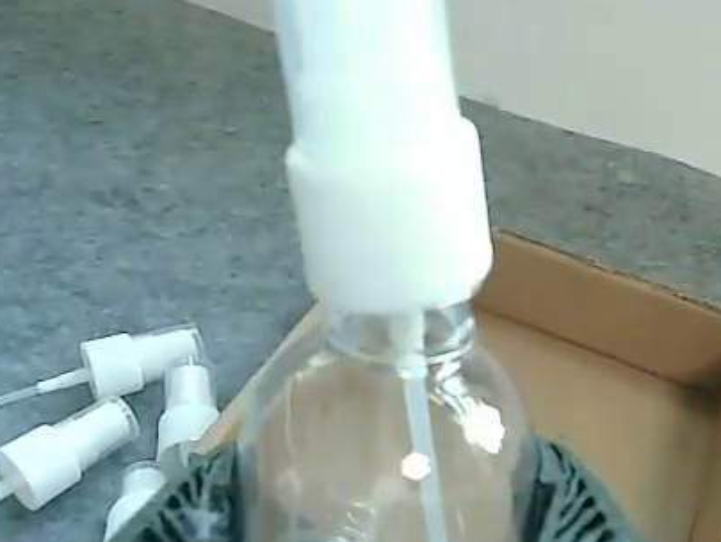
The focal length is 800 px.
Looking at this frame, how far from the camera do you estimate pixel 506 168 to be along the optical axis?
44.1 centimetres

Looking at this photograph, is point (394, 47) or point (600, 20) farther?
point (600, 20)

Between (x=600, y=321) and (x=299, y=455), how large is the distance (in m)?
0.239

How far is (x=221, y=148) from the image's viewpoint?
0.434m

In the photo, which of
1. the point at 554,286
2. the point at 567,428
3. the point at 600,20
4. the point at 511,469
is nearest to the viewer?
the point at 511,469

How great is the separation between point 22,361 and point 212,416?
0.086m

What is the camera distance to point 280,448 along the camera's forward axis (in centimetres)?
10.8

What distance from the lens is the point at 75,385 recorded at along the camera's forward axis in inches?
11.94

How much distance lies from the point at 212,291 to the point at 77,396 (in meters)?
0.073

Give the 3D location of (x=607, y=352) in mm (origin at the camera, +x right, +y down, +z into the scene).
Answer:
(103, 34, 326)

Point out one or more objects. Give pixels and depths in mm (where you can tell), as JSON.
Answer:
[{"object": "cardboard box", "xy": [656, 384], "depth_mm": 318}, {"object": "clear bottle", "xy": [388, 419]}]

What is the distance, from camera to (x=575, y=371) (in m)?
0.322

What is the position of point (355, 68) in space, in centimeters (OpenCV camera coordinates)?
(0.0, -2.1, 8.5)

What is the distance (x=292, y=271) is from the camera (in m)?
0.360

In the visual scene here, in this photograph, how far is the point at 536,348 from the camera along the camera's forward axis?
1.084ft

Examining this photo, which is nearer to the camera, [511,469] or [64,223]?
[511,469]

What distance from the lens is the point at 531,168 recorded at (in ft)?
1.454

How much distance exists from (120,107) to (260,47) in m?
0.112
